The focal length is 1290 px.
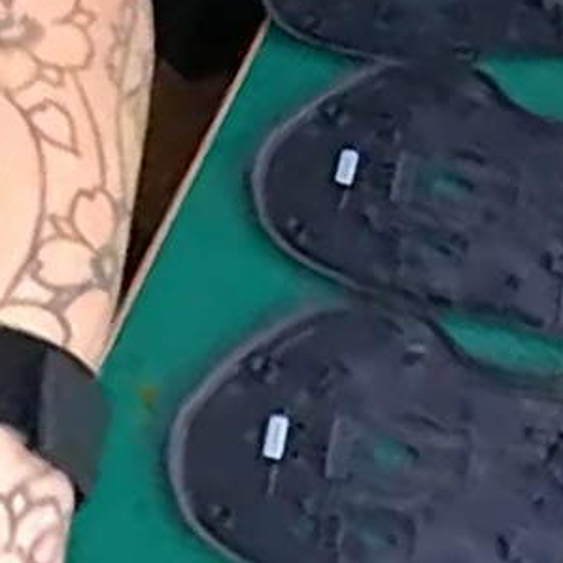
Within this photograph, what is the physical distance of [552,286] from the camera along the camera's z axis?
0.34 meters

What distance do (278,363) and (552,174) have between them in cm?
9.2

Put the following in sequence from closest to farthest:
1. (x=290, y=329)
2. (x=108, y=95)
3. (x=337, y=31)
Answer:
1. (x=108, y=95)
2. (x=290, y=329)
3. (x=337, y=31)

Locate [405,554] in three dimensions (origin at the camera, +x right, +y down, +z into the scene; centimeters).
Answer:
(2.9, 6.4, 31.0)

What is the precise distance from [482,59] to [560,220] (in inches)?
2.35

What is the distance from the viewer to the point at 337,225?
0.35 metres

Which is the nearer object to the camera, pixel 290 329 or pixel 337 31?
pixel 290 329

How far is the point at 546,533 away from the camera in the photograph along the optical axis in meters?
0.31

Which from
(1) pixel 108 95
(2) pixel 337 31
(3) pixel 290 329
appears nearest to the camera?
(1) pixel 108 95

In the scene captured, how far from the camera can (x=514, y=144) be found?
0.36 meters

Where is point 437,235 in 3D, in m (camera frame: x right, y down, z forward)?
(0.042, -0.013, 0.349)

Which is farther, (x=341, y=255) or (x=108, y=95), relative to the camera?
(x=341, y=255)

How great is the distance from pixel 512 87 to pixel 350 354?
95 mm

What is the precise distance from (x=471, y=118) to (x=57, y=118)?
12.5 centimetres

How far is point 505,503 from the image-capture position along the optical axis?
314 mm

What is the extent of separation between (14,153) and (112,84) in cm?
3.4

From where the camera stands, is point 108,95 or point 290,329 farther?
point 290,329

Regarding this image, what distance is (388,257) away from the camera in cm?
34.7

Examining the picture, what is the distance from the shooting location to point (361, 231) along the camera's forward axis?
35.1 centimetres

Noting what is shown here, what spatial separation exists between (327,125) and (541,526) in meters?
0.13

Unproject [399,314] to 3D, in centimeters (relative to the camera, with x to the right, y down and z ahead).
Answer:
(3.1, 0.9, 33.8)

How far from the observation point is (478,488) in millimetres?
316

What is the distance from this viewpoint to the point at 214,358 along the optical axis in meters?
0.34
